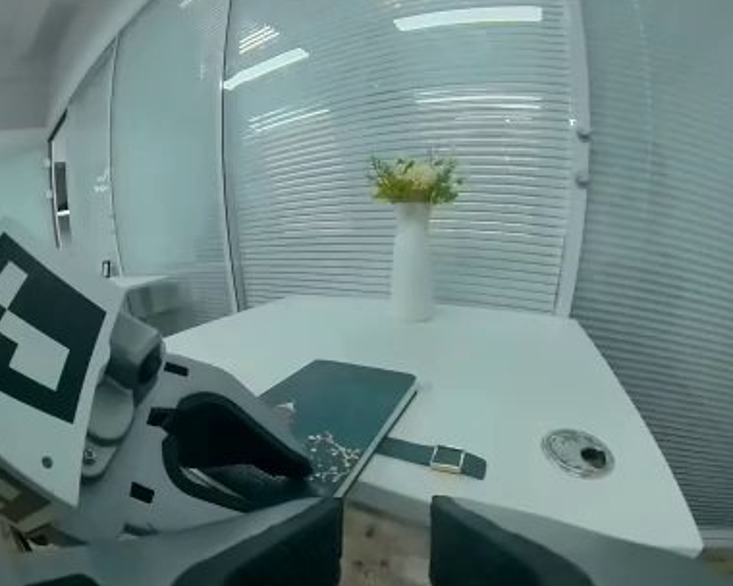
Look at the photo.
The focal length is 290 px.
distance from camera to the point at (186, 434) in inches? 5.5 in.
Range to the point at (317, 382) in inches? 12.4 in.
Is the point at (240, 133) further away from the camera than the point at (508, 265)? Yes.
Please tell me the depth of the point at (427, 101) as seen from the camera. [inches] 26.4 in.
